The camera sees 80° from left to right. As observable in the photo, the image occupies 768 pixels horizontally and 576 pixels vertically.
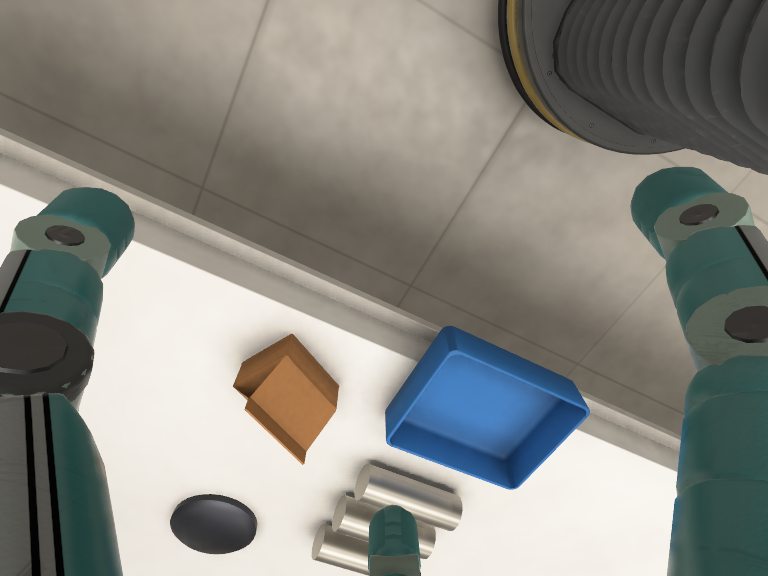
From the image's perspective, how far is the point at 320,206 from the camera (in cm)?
116.3

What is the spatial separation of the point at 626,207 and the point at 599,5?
644 mm

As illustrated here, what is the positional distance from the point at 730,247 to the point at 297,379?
37.1 cm

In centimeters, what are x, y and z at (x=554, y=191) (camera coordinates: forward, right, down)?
(115.6, 43.4, -24.6)

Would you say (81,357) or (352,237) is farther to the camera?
(352,237)

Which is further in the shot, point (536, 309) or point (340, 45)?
point (536, 309)

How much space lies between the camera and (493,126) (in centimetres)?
107.9

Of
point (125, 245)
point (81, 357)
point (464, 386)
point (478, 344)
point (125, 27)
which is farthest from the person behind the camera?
point (125, 27)

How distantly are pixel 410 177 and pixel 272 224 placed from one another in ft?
1.235

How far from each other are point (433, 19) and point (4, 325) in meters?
1.089

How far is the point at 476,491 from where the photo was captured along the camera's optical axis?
549 mm

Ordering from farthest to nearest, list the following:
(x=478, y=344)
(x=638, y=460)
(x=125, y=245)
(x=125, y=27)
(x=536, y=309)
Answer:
(x=536, y=309), (x=125, y=27), (x=638, y=460), (x=478, y=344), (x=125, y=245)

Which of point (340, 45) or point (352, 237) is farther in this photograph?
point (352, 237)

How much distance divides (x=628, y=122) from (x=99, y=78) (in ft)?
3.629

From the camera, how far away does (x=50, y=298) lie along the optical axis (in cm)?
7.6

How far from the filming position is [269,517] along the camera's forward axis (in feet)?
1.852

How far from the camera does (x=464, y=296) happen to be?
4.248 ft

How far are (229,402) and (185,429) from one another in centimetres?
6.5

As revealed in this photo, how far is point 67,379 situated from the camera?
0.065 metres

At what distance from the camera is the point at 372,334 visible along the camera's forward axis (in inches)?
17.99

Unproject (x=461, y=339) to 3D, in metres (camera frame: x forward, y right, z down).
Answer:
(0.416, 0.071, 0.047)

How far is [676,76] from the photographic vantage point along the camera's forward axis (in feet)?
1.584

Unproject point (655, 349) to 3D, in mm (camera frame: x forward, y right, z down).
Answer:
(1396, 834, 189)
